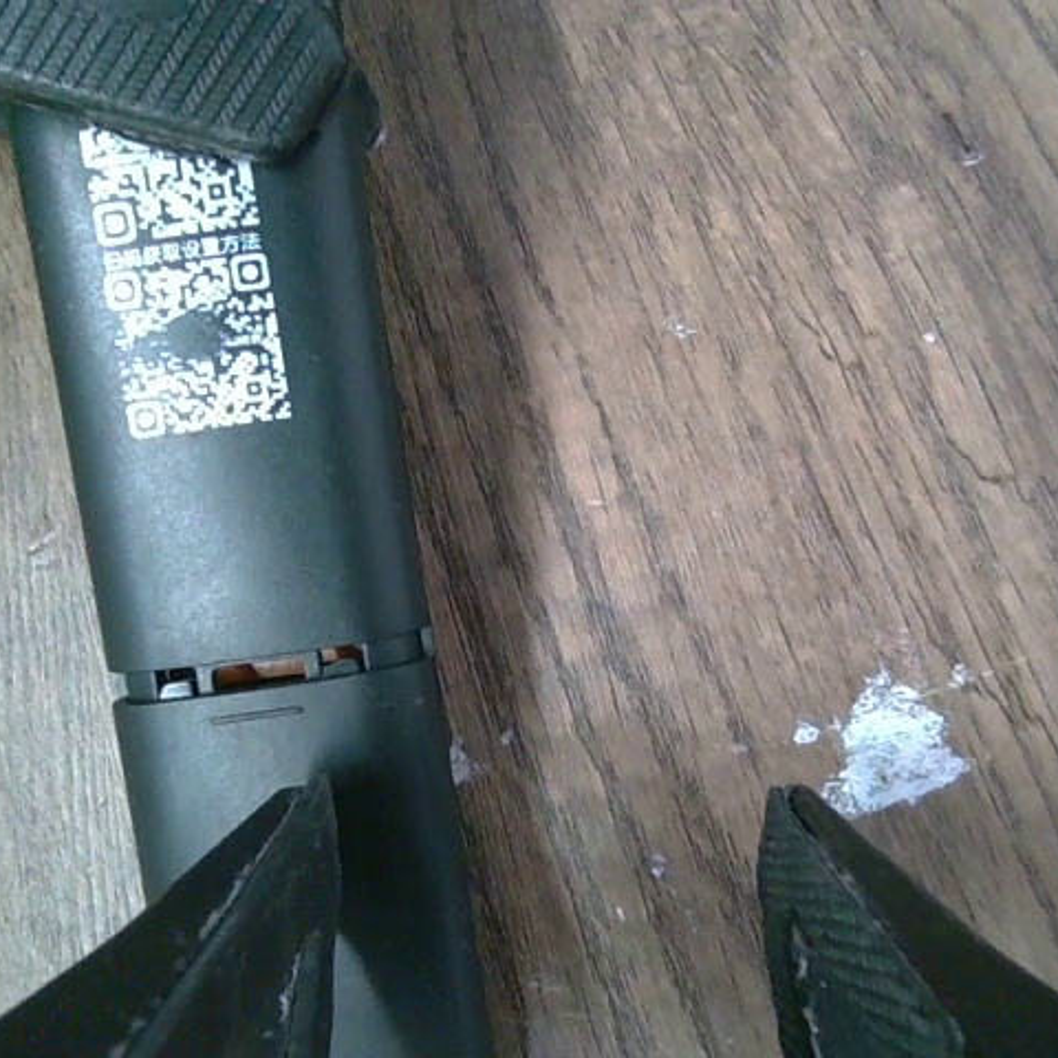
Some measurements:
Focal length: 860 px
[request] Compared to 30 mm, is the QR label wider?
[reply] no
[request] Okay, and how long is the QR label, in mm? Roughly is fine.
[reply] 31
